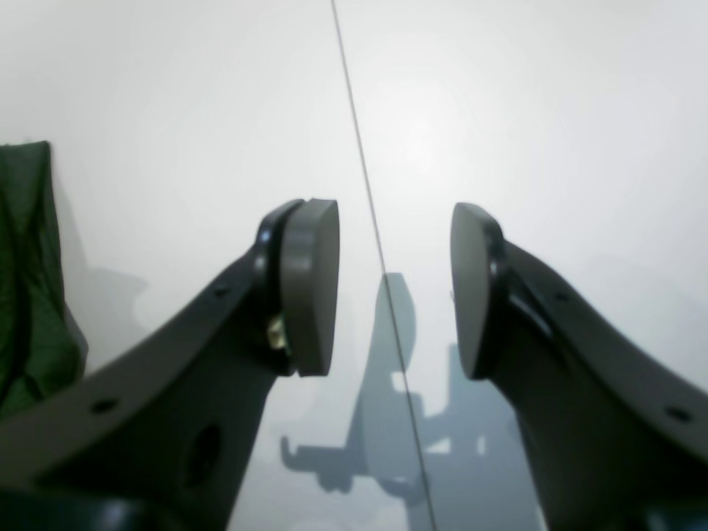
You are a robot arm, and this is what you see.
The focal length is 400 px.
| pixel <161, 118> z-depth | 22.2 cm |
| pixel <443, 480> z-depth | 19.5 cm |
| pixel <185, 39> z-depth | 21.7 cm |
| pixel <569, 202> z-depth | 17.8 cm |
